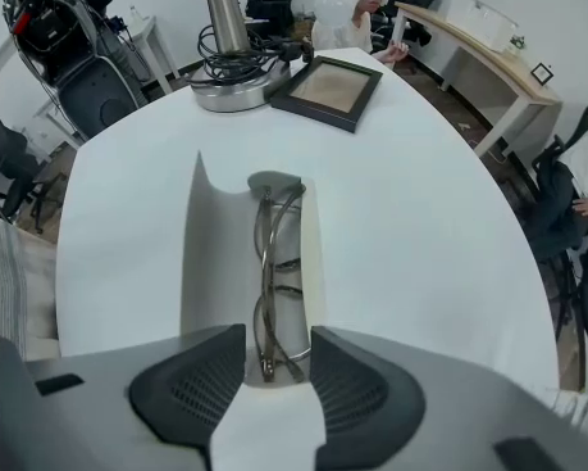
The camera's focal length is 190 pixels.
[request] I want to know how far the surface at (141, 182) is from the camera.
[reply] about 187 millimeters
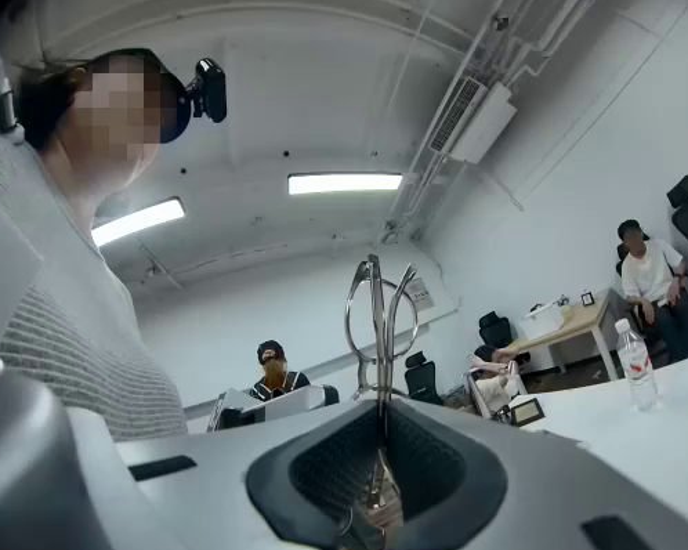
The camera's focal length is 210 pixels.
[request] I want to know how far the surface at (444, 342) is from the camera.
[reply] about 2972 millimeters
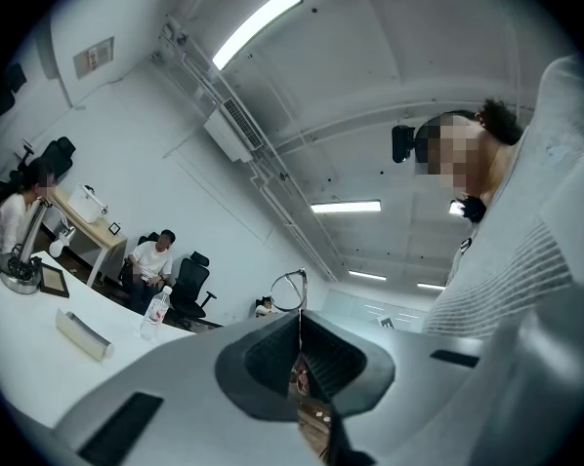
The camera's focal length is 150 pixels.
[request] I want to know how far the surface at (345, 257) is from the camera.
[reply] about 5033 millimeters
